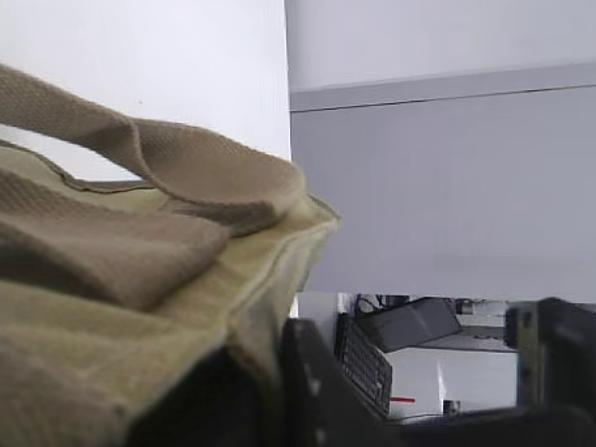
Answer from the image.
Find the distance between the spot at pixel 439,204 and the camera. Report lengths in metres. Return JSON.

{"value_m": 1.068}

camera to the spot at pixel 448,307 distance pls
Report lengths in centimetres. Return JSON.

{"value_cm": 146.1}

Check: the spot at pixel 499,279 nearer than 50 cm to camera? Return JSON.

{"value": false}

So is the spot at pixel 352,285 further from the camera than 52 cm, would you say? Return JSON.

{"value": true}

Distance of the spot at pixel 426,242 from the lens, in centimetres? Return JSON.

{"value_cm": 108.4}

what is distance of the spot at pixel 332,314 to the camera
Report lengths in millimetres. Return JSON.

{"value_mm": 1234}

